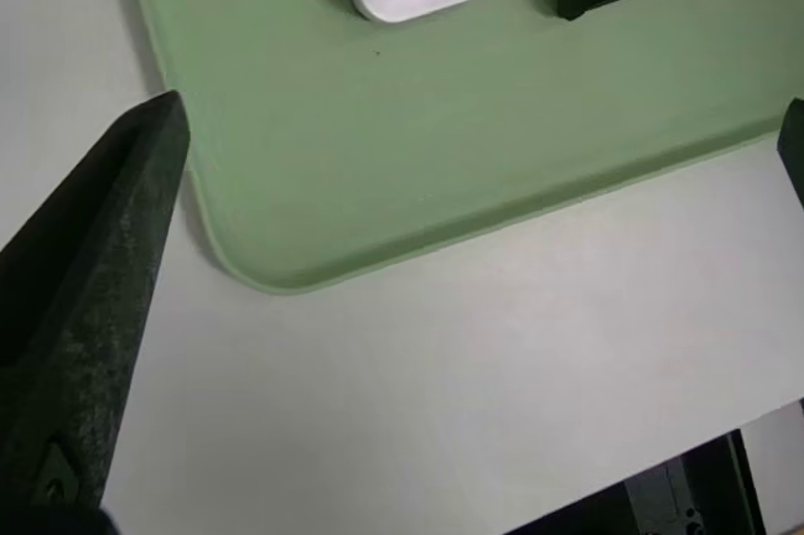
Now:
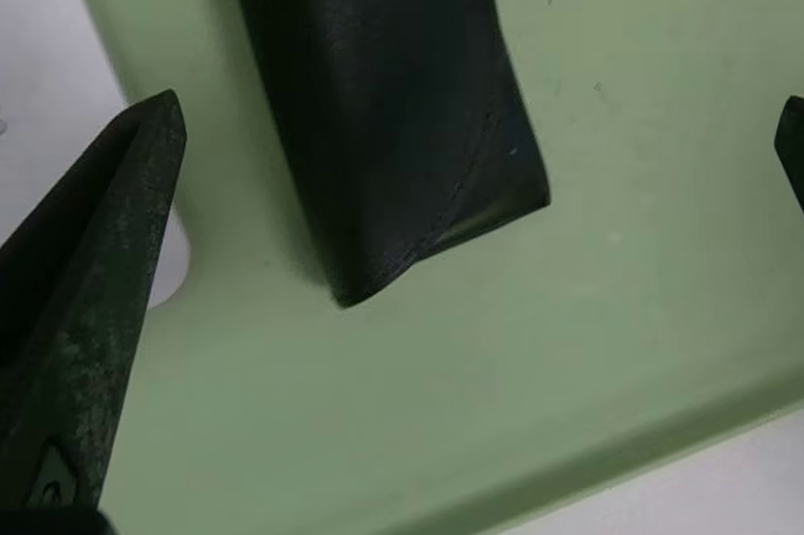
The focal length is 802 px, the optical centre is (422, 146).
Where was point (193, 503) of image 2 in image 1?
[460, 148]
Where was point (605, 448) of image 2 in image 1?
[702, 140]
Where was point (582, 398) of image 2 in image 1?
[690, 106]
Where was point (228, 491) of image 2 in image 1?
[482, 142]
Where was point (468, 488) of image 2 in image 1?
[622, 157]
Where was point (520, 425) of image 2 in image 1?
[654, 119]
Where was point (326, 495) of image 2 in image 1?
[539, 152]
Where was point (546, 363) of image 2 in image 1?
[671, 81]
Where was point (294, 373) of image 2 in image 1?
[525, 69]
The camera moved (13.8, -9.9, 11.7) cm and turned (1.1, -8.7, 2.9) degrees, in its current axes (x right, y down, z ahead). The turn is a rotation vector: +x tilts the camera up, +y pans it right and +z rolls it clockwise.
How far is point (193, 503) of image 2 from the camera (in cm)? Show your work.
Match in image 1: (460, 148)
Lens distortion: small
Without the rotation = (460, 148) rotated by (-1.1, 8.7, -2.9) degrees = (584, 159)
Shift in x = 584 - 193 = 391 px
Pixels from centre = 584 - 422 = 162 px
Depth = (focal length * move right - pixels from centre * move ahead) / shift = (802 * 13.8 - 162 * 11.7) / 391 = (11067.6 - 1895.4) / 391 = 9172.2 / 391 = 23.5 cm
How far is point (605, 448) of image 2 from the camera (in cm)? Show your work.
Match in image 1: (702, 140)
Lens distortion: small
Without the rotation = (702, 140) rotated by (-1.1, 8.7, -2.9) degrees = (847, 137)
Shift in y = 137 - 448 = -311 px
Pixels from centre = 137 - 146 = -9 px
Depth = (focal length * move down - pixels from centre * move ahead) / shift = (802 * (-9.9) - (-9) * 11.7) / (-311) = (-7939.8 - (-105.3)) / (-311) = -7834.5 / (-311) = 25.2 cm
